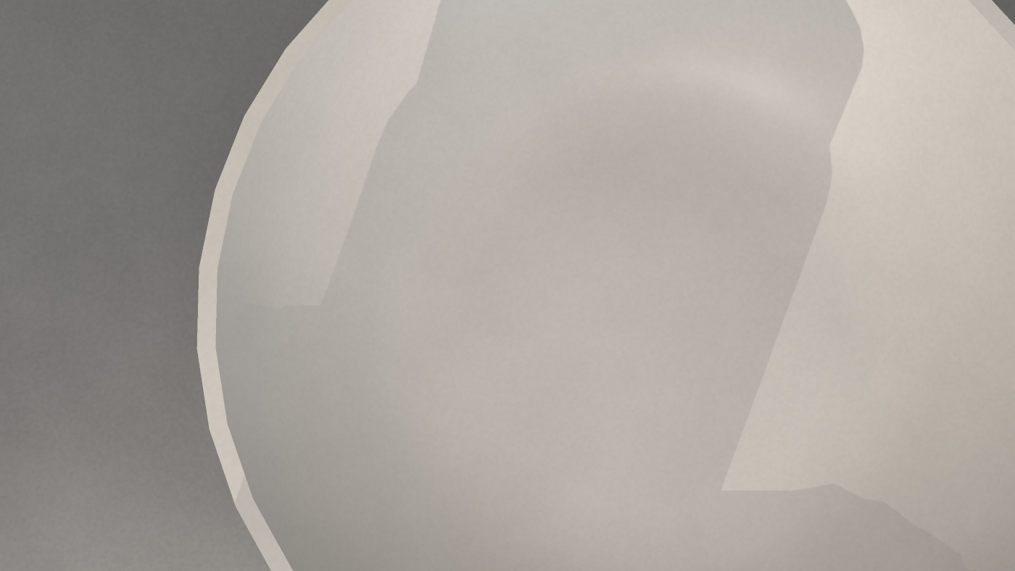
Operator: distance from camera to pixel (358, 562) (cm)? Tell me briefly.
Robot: The camera is 30.3cm from pixel (358, 562).
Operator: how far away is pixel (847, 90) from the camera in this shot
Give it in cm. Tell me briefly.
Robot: About 32.5cm.
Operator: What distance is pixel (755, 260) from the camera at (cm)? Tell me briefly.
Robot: Close to 32.7cm.
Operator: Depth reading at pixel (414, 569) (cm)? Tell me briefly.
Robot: It's roughly 30.8cm from the lens.
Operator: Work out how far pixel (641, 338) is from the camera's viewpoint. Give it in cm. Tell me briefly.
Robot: Looks like 32.4cm.
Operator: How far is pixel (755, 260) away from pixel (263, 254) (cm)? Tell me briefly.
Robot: The distance is about 8.6cm.
